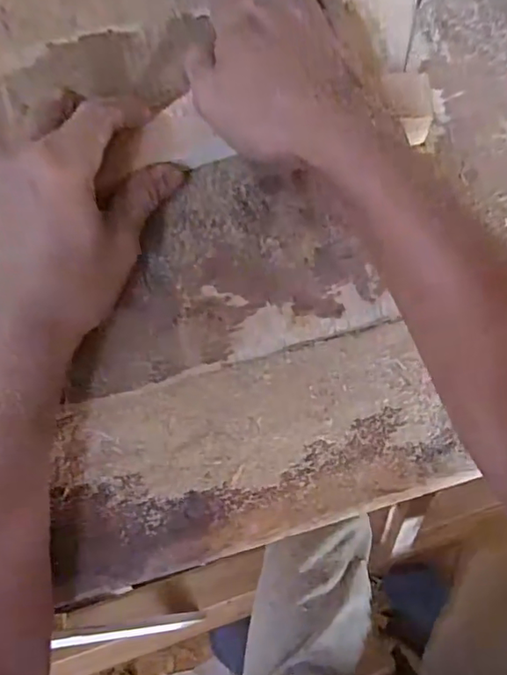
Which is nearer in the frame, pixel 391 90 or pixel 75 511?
pixel 75 511

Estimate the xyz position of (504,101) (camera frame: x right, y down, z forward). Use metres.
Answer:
(0.178, -0.154, 0.416)

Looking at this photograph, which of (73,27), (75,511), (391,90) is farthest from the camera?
(73,27)

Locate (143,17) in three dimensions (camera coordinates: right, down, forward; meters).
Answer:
(-0.066, -0.199, 0.442)

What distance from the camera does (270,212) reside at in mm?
396

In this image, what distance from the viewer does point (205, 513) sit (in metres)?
0.334

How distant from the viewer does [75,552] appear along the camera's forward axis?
32.9cm

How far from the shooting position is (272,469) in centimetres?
34.2

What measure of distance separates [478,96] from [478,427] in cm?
25.2

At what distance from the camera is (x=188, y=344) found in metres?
0.364

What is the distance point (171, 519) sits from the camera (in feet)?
1.098

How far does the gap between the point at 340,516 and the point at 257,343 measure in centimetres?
12.2

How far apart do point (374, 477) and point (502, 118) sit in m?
0.265

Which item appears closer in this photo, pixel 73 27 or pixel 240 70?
pixel 240 70

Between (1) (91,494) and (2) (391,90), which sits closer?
(1) (91,494)

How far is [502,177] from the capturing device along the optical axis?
0.394 m

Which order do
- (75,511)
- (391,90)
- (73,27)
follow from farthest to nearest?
(73,27)
(391,90)
(75,511)

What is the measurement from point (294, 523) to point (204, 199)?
0.217m

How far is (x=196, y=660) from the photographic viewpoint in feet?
3.322

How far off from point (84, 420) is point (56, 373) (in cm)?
3.2

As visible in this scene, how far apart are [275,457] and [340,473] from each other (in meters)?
0.043

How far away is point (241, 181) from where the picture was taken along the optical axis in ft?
1.316

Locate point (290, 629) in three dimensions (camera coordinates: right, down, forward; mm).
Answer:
(37, 295, 499)
